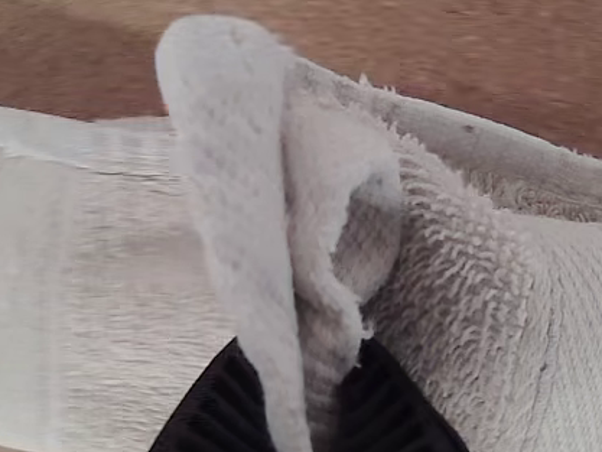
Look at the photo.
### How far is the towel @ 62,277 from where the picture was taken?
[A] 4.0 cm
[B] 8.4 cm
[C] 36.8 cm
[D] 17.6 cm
D

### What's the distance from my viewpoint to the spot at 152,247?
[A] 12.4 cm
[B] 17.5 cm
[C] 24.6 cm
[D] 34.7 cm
B

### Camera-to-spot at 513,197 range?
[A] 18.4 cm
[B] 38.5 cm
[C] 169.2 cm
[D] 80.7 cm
A

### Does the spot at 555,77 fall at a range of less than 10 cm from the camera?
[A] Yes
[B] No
B

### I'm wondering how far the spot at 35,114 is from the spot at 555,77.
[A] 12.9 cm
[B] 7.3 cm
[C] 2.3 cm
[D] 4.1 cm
A

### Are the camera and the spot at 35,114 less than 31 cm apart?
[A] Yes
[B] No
A

